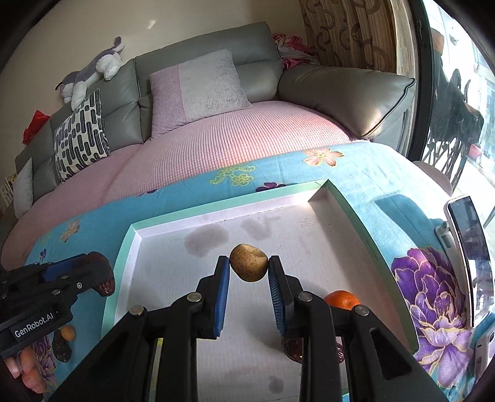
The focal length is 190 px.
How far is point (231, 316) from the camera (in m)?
0.163
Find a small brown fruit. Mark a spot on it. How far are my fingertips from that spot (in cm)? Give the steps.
Where the fingertips would meet: pixel (248, 265), depth ≈ 12.9 cm
Small brown fruit: pixel (248, 260), depth ≈ 11.7 cm
Forward = object depth − fingertip depth = 11.7 − 12.9 = -1.2 cm
Right of the fingertips ≈ 0.0 cm
Down from the fingertips ≈ -0.7 cm
Total distance = √(forward² + right² + down²) = √((-1.2)² + 0.0² + (-0.7)²) = 1.4 cm
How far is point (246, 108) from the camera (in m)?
0.638
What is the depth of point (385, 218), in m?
0.200
